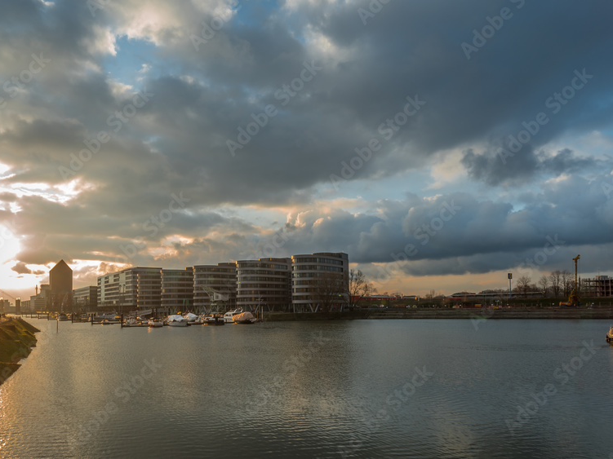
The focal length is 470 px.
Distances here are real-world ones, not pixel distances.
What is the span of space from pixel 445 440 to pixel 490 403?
11853 millimetres

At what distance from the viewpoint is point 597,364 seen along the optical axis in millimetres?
59723

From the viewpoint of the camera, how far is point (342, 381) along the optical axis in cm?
5110

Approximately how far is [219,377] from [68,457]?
27.4 m

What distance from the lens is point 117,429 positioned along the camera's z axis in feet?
111

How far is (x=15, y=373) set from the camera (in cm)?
6032

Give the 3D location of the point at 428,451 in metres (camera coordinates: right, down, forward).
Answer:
(7.33, 13.30, 27.69)

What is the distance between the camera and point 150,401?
42757 millimetres

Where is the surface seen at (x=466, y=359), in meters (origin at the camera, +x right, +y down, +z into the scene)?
(23.41, 19.03, 67.53)

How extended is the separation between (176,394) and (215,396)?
4.37 meters

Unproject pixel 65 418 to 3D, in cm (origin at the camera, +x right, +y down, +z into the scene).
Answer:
(-1856, 1467, 3668)

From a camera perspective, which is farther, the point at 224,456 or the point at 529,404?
the point at 529,404

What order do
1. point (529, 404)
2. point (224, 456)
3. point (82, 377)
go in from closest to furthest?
point (224, 456)
point (529, 404)
point (82, 377)

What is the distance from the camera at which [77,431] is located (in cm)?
3303

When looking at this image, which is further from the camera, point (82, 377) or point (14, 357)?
point (14, 357)

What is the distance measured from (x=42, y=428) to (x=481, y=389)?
37713 mm

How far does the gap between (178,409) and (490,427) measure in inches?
962

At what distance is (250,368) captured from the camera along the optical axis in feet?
200

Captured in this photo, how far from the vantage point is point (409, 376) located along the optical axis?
53.3m

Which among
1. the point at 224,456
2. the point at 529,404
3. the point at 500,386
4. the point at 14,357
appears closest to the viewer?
the point at 224,456

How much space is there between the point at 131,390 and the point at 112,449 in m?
19.9

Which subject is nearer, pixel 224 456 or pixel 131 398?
pixel 224 456

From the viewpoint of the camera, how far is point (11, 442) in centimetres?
3080
